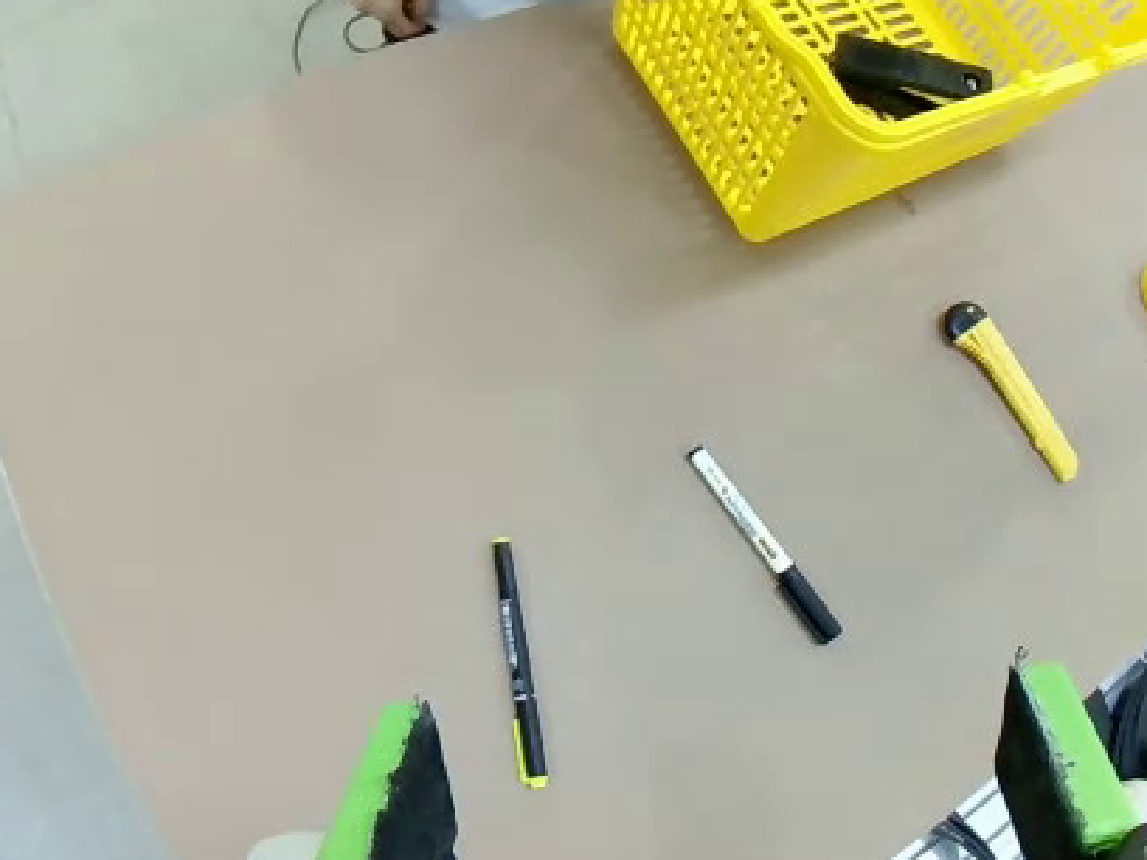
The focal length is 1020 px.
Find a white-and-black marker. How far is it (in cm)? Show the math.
Position in the image: (791, 580)
Edges: (693, 450), (833, 640)
Apparent size = √((833 - 693)² + (640 - 450)²) = 236 px
Actual size ≈ 13.8 cm
Depth = focal length · actual size / apparent size = 1020 · 13.8 / 236 = 59.6 cm
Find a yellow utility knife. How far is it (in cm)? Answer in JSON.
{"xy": [971, 330], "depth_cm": 66.9}
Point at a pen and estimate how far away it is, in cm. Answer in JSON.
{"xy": [527, 729], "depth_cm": 51.1}
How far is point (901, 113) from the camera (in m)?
0.722
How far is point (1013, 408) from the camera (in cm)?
66.9
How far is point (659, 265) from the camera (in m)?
0.631
